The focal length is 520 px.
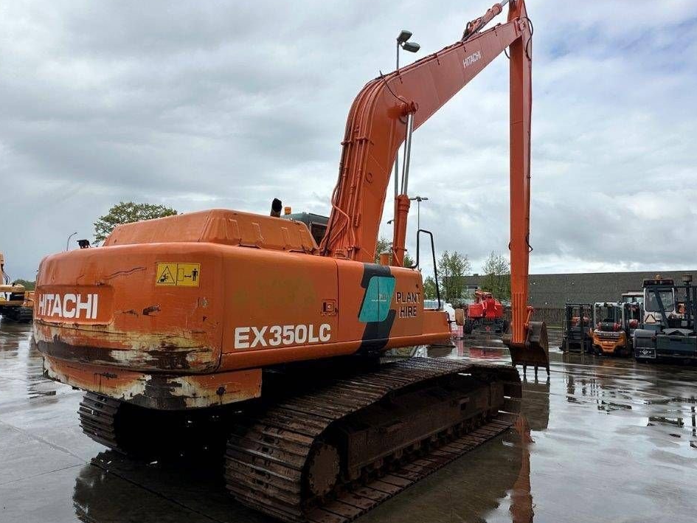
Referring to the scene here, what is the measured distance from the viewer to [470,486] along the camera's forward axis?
15.8ft

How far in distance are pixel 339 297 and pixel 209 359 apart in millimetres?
1327

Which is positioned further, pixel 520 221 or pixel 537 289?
pixel 537 289

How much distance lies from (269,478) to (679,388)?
32.1ft

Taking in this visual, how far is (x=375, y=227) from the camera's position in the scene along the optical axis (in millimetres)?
5848

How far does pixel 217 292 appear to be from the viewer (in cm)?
360

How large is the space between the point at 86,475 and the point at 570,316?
16.2m

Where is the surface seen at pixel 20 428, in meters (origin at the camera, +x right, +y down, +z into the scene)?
(-4.12, 2.10, 6.65)

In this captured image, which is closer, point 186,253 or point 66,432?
point 186,253

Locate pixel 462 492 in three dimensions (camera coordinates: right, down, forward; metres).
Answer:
(1.02, 2.06, 4.67)

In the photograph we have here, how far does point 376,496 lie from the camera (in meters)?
4.40

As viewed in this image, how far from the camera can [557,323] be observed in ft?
116

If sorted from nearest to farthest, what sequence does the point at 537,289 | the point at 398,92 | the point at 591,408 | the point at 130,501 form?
the point at 130,501 → the point at 398,92 → the point at 591,408 → the point at 537,289

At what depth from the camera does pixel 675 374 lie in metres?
12.5

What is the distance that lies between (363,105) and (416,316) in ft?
7.84

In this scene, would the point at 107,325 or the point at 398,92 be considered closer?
the point at 107,325

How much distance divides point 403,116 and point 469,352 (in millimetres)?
11518

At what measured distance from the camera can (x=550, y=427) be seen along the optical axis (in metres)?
7.02

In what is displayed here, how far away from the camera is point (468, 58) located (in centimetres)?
787

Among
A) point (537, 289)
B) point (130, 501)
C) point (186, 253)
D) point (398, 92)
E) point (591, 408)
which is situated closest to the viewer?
point (186, 253)

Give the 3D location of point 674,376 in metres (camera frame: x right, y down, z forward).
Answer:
(7.59, 2.68, 12.09)

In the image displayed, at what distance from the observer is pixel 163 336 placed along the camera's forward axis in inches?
140

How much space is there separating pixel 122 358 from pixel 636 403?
8.20 m
